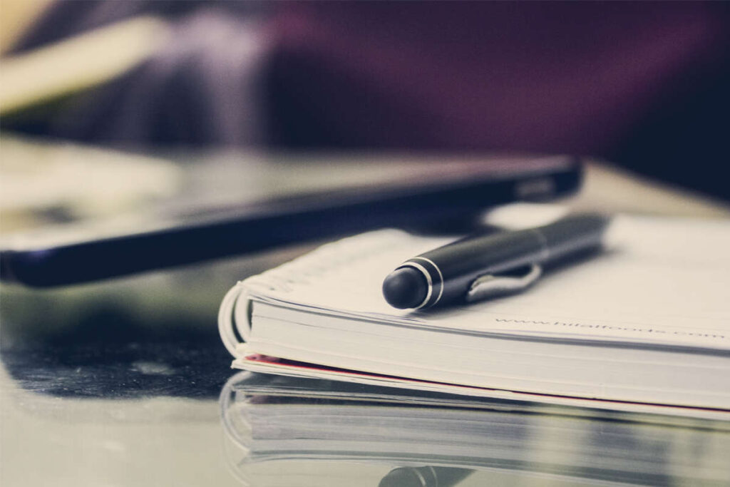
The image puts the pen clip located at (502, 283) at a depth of 0.263 metres.
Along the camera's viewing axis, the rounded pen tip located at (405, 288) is 0.241 metres out.
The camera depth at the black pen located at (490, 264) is 0.261 metres.
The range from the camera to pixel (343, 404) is 0.243 metres.
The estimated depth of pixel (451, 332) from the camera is 0.241 metres.
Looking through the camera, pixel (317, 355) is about 0.251 metres away.
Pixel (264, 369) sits 0.255 metres from the camera.
